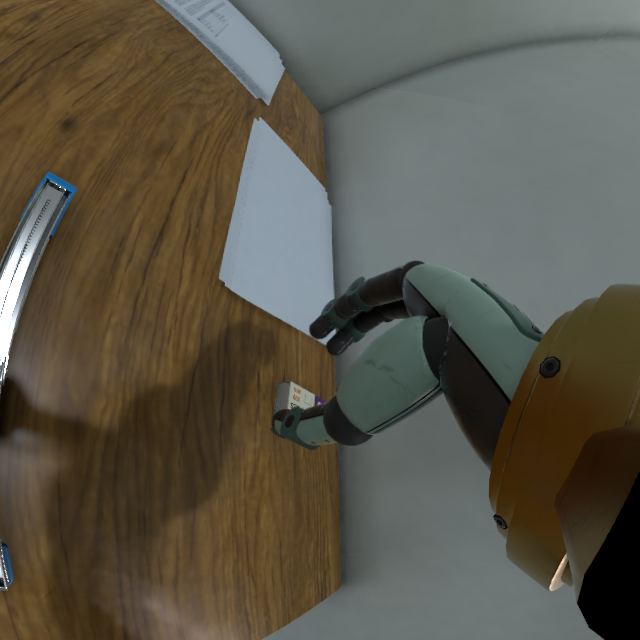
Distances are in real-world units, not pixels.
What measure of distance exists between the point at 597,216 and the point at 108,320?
405mm

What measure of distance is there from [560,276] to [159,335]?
12.49 inches

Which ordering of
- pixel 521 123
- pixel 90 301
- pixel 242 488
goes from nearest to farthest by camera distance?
1. pixel 90 301
2. pixel 242 488
3. pixel 521 123

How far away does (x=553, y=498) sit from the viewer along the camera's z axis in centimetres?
2.7

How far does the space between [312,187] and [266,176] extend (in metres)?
0.106

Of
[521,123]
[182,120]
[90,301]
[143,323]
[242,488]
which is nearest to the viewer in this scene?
[90,301]

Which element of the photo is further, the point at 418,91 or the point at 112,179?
the point at 418,91

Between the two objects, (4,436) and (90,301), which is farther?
(90,301)

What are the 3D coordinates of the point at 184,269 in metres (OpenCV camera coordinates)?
(-0.083, -0.031, 0.168)

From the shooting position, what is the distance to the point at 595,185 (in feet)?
0.663

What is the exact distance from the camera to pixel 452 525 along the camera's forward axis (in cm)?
19.3

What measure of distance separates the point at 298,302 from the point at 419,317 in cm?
19.4

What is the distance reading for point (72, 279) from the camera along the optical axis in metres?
0.105

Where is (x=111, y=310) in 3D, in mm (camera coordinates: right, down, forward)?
(-102, -5, 122)

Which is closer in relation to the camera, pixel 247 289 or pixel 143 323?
pixel 143 323

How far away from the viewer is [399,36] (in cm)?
35.3

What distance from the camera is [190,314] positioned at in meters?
0.166

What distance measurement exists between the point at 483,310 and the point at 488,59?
614 mm

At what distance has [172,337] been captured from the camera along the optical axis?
0.151m

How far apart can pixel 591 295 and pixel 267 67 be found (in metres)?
0.509

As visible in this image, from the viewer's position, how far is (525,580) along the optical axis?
0.135 meters

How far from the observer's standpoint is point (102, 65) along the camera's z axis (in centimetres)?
11.5

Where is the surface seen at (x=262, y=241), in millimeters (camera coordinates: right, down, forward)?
(-48, -66, 242)
